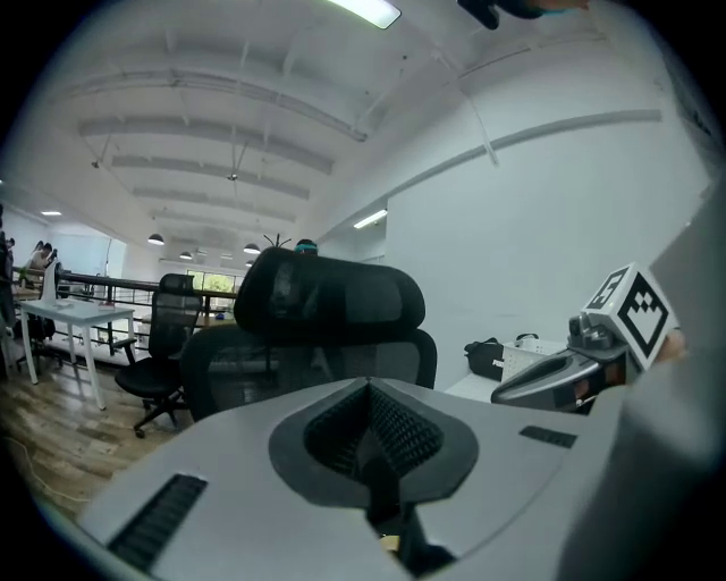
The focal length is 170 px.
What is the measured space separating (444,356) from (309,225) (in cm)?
409.9

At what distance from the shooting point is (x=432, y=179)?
123.0cm

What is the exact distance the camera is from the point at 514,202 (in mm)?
736

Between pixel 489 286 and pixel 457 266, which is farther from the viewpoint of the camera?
pixel 457 266

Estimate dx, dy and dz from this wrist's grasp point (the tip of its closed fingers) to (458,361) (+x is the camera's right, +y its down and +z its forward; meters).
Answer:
(0.539, 0.375, 0.818)

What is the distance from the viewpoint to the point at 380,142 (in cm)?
191.5

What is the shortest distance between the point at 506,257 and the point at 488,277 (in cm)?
15.1

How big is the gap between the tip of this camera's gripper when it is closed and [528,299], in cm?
96.1

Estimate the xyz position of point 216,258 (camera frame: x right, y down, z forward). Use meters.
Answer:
(-5.142, -1.100, 4.659)

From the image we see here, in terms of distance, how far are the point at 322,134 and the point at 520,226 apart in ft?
11.35

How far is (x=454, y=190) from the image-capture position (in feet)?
3.49

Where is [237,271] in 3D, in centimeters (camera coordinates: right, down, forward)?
(-458.8, -66.4, 519.0)

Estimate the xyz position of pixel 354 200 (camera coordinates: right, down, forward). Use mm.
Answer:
(-190, -1252, 2215)

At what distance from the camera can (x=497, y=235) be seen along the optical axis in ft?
2.69

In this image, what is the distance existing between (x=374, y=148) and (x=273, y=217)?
428.0cm

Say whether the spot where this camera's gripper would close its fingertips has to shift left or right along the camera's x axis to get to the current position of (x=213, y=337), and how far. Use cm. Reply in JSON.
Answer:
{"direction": "left", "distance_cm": 27.9}

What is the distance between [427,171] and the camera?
1231 millimetres

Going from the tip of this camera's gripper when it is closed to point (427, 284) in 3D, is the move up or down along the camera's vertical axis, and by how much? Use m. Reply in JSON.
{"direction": "up", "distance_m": 0.099}

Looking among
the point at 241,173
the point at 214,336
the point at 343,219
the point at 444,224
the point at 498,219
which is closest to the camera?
the point at 214,336

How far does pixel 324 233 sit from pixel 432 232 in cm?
226.0

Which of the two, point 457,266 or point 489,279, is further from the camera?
point 457,266

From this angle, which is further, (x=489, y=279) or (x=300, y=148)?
(x=300, y=148)

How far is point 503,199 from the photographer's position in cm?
78.8

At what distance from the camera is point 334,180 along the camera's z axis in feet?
10.17

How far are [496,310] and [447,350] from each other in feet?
1.27

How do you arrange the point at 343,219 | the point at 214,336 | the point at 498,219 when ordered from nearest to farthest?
1. the point at 214,336
2. the point at 498,219
3. the point at 343,219

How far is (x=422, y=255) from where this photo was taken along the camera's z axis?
49.75 inches
